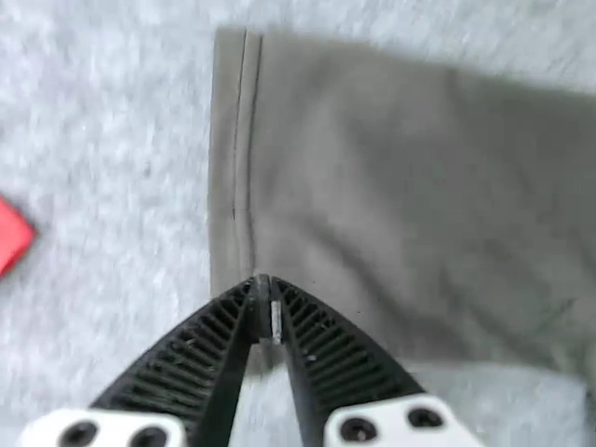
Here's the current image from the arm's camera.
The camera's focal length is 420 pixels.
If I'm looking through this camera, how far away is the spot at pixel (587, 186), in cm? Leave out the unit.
20.5
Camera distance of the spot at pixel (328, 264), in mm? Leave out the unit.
209
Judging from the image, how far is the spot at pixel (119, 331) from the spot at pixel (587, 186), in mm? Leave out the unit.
241
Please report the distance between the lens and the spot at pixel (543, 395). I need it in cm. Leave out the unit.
23.7
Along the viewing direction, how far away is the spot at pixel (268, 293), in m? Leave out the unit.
0.126
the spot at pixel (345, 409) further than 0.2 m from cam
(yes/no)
no
